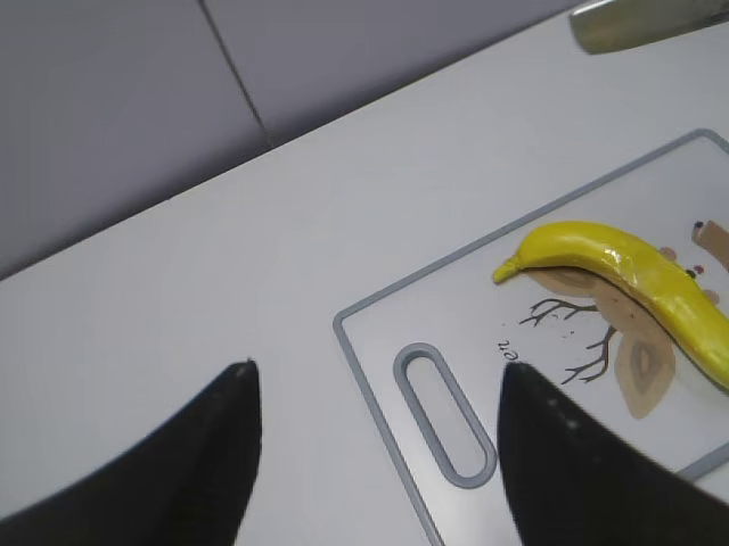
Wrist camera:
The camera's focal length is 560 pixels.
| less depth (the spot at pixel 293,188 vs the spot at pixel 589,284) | spot at pixel 589,284 |
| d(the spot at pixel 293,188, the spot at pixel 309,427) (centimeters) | 25.1 |
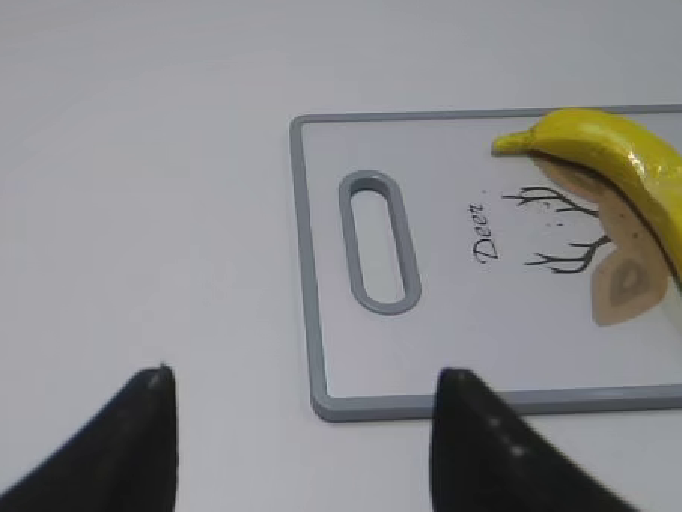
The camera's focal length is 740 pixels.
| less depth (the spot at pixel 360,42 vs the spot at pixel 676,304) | spot at pixel 676,304 |
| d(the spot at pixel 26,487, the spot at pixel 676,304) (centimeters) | 41.8 |
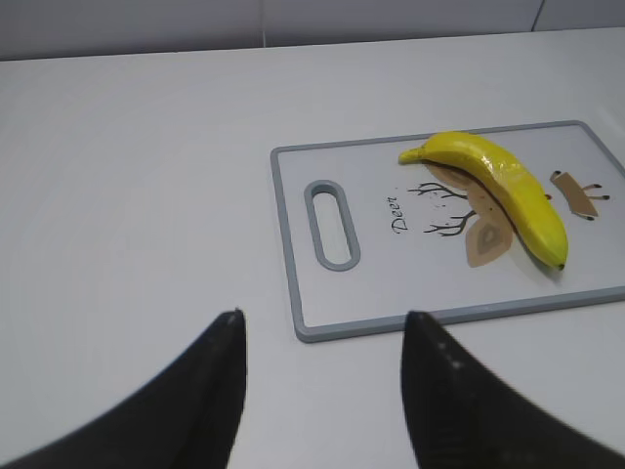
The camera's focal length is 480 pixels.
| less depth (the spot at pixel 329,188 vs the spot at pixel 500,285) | spot at pixel 500,285 |
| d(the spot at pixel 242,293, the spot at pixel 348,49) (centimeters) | 41.7 |
